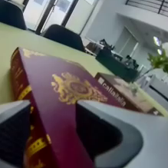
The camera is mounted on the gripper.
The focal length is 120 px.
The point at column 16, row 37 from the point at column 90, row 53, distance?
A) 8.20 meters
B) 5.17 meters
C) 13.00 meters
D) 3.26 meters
D) 3.26 meters
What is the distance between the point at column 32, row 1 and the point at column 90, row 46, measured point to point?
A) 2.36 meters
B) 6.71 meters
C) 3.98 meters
A) 2.36 meters
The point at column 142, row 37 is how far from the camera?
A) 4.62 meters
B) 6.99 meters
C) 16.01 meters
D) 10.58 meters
B) 6.99 meters
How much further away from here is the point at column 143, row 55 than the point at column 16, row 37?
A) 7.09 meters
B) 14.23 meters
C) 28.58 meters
A) 7.09 meters
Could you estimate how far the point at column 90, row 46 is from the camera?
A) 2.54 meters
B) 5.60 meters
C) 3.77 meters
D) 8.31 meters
C) 3.77 meters
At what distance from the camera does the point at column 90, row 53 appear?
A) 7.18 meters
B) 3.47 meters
B) 3.47 meters
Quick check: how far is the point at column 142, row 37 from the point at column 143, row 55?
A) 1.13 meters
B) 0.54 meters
A) 1.13 meters
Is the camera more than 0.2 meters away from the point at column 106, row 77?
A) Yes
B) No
A) Yes
